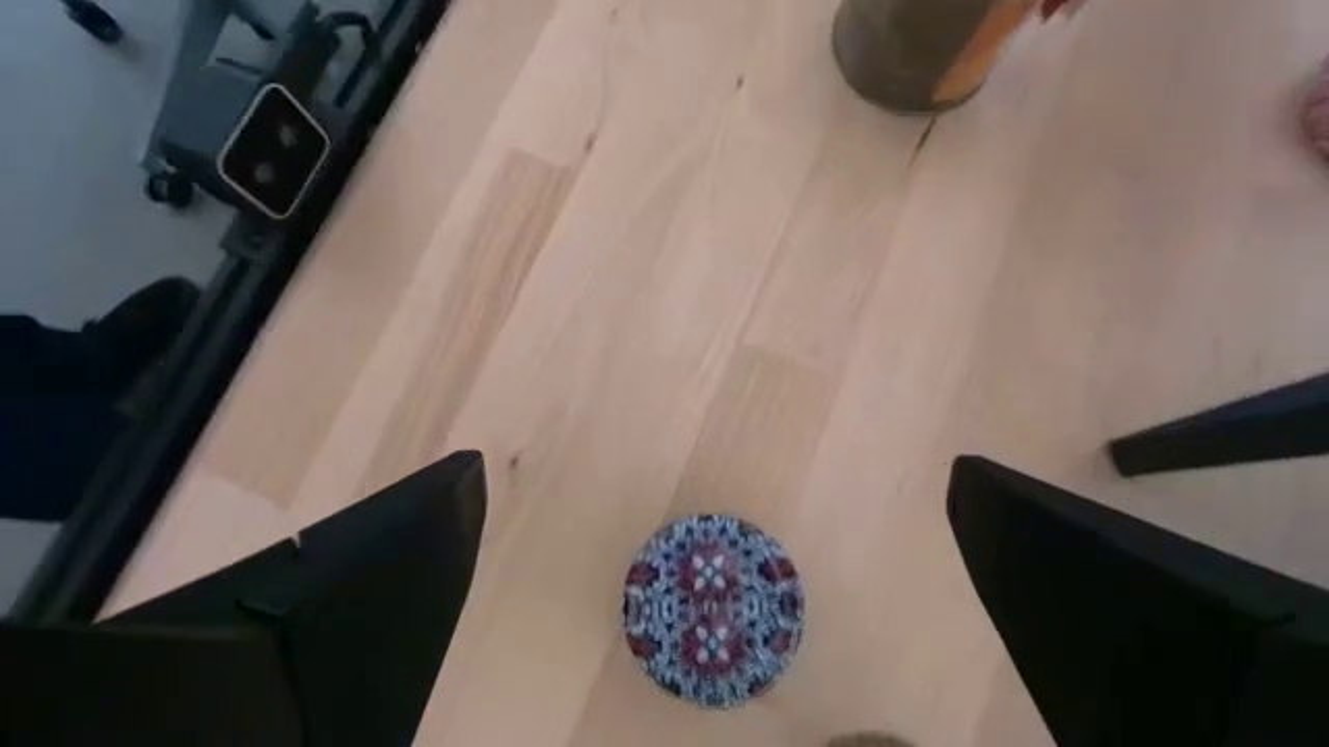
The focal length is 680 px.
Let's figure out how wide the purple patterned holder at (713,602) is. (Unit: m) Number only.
0.061
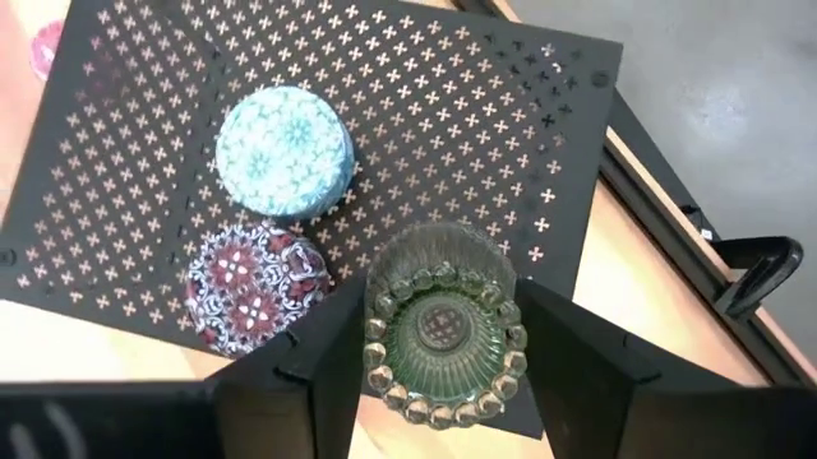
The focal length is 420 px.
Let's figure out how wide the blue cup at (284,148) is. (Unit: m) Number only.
0.064
